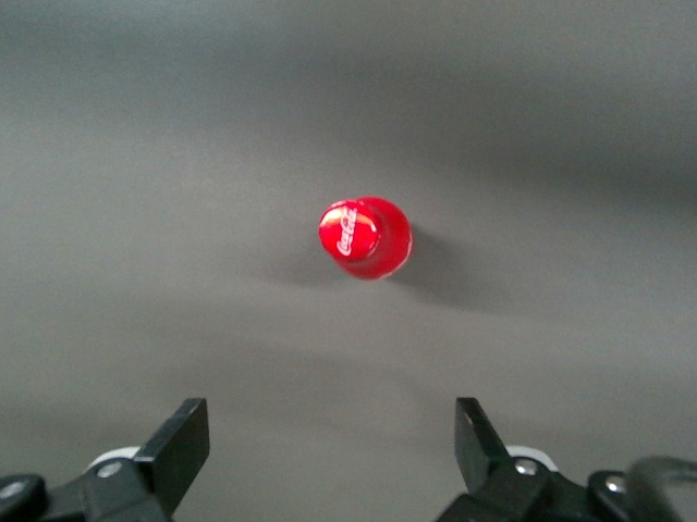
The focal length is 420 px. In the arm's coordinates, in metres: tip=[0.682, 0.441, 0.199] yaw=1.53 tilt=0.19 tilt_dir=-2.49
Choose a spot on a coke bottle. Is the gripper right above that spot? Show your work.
Coke bottle: pixel (364, 236)
Where the gripper would land: (374, 328)
Gap right in the picture ≈ 0.012 m (measured parallel to the ground, though from here the point appears left of the landing spot)
Gap up in the picture ≈ 0.064 m
Picture right, in the arm's axes = (cos(yaw), sin(yaw)) = (cos(1.53), sin(1.53)) = (0.041, 0.999)
Picture up, in the arm's axes = (-sin(yaw), cos(yaw)) = (-0.999, 0.041)
Move = gap right * picture right + gap up * picture up = 0.012 * (0.041, 0.999) + 0.064 * (-0.999, 0.041) = (-0.063, 0.015) m
Target = tip + move = (0.682, 0.441) + (-0.063, 0.015) = (0.619, 0.456) m
Length of the move = sqrt((-0.063)^2 + 0.015^2) = 0.065 m
Lined up (within 0.02 m)? 0.065 >= 0.02, so no
